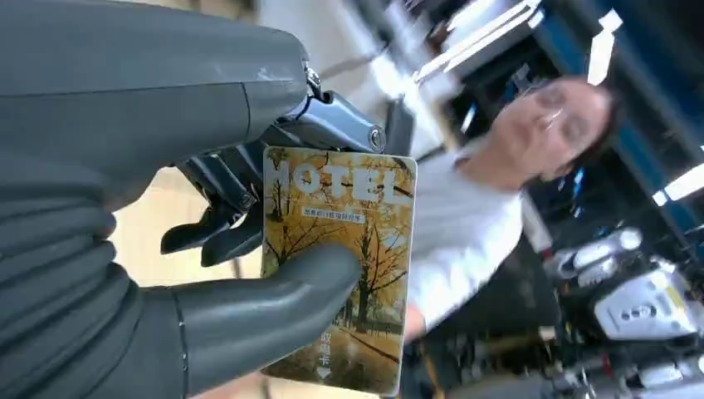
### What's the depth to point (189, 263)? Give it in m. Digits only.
0.335

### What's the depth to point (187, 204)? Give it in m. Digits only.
0.361

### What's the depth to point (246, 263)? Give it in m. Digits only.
0.396

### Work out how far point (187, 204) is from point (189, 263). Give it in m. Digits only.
0.063

